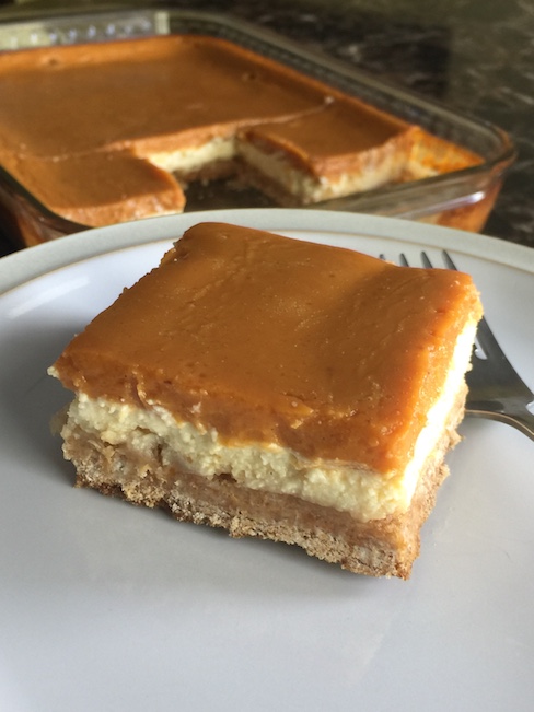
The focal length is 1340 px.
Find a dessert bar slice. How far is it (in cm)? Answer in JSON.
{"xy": [277, 394], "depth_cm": 22.2}
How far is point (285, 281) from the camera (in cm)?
24.6
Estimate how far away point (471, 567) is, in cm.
23.1
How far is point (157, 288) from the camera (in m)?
0.24
